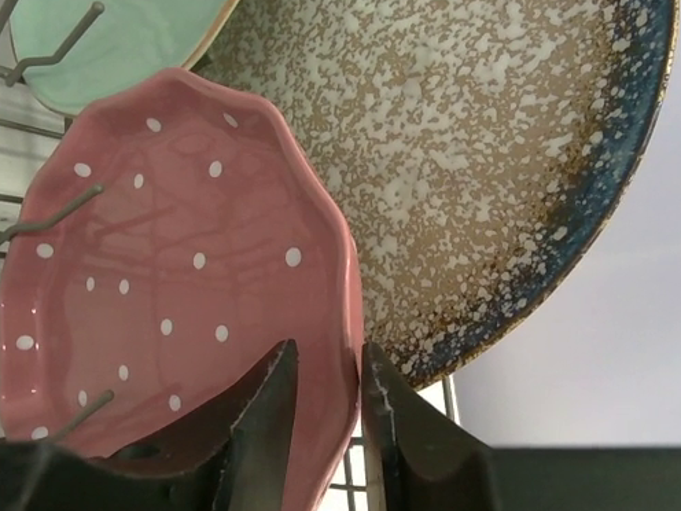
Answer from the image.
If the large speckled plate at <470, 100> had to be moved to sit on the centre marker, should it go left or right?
Left
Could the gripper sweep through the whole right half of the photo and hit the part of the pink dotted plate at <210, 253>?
No
